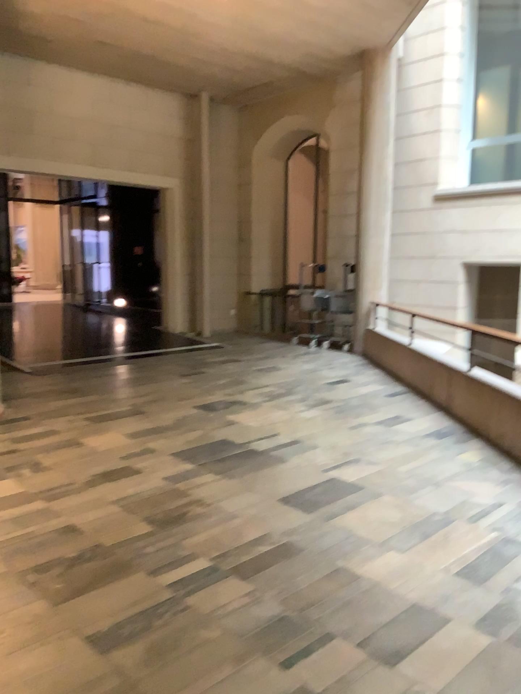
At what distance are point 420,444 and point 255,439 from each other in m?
1.38

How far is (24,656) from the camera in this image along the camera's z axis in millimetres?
2254

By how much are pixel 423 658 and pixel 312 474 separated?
1966mm

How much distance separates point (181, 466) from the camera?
428cm

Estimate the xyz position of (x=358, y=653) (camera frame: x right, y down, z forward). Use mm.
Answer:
(378, 1209, 2266)

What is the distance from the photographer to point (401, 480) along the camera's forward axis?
408 cm

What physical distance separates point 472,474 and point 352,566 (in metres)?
1.68

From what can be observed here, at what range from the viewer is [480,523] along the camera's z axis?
341 cm

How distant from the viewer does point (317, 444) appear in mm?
4781

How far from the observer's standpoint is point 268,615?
2508 mm

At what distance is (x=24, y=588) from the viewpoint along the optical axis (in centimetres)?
270

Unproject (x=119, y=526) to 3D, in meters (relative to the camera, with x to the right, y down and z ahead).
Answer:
(-0.82, 1.05, 3.34)

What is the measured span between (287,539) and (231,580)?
517mm

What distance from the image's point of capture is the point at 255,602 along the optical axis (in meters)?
2.61

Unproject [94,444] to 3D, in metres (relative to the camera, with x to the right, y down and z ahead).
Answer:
(-1.36, 0.81, 4.71)

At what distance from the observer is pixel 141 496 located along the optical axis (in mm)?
3754

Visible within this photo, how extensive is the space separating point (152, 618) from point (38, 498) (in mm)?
1557
